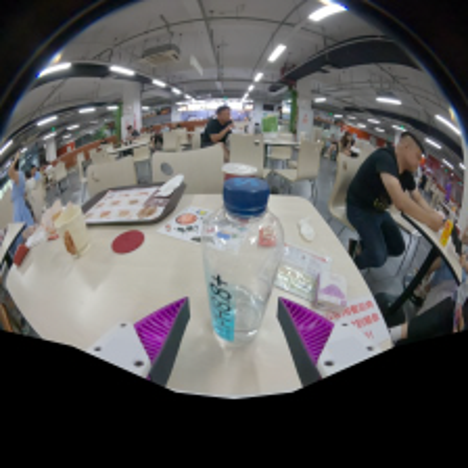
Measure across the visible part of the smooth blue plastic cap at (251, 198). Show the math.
Real span ≈ 2.9 cm
Endpoints: (224, 198), (268, 198)
Span in pixels = 268 − 224 = 44 px
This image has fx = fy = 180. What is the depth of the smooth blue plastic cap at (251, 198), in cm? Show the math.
Depth = focal length × real span ÷ span in pixels = 180 × 2.9 ÷ 44 = 11.9 cm
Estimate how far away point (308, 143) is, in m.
1.554
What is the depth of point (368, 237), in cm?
87.5
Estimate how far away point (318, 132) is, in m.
5.401
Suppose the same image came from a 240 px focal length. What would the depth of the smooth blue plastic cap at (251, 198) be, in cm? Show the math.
Depth = focal length × real span ÷ span in pixels = 240 × 2.9 ÷ 44 = 15.8 cm
